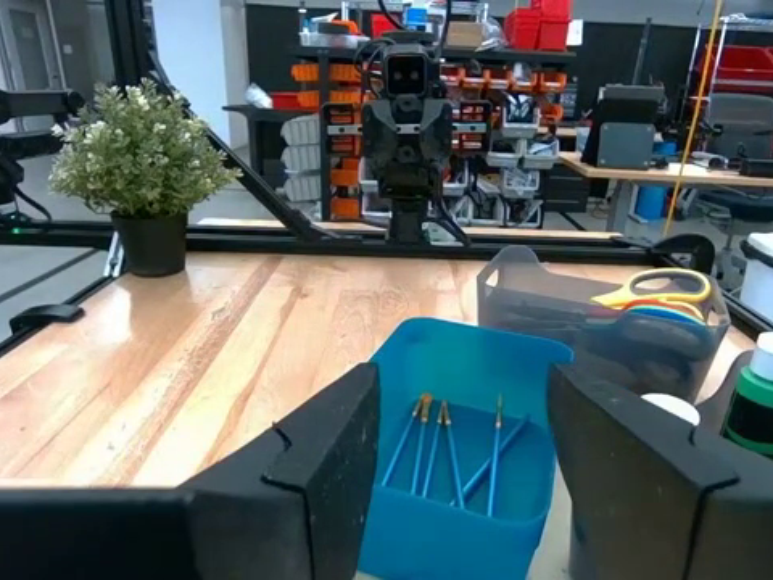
<question>the thin blue brush at 411,421 relative to the jaws, all three axes please
[m]</question>
<answer>0.011 m left; 0.175 m down; 0.238 m forward</answer>
